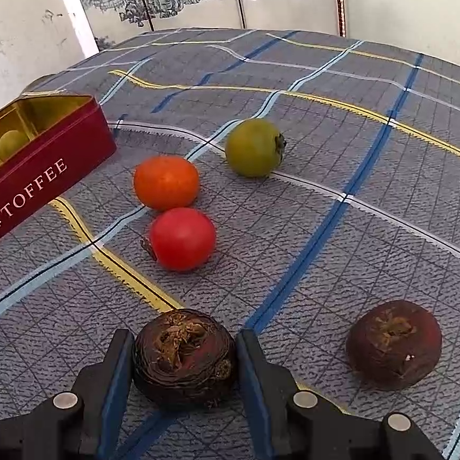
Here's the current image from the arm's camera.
Along the camera's depth axis, is the brown fruit @ (x=395, y=343) closer or farther than the red fruit @ (x=181, y=238)?
(A) closer (B) farther
Answer:
(A)
In image coordinates, must the red fruit @ (x=181, y=238) move up or down to reach the brown fruit @ (x=395, y=343)?
(A) down (B) up
Answer:
(A)
Which horizontal direction does the brown fruit @ (x=395, y=343) take toward the red fruit @ (x=181, y=238) in this image, right or left?
(A) left (B) right
Answer:
(A)
Is the red fruit @ (x=181, y=238) too broad to fit between fingers with a 0.02 m opening?
(A) No (B) Yes
Answer:
(B)
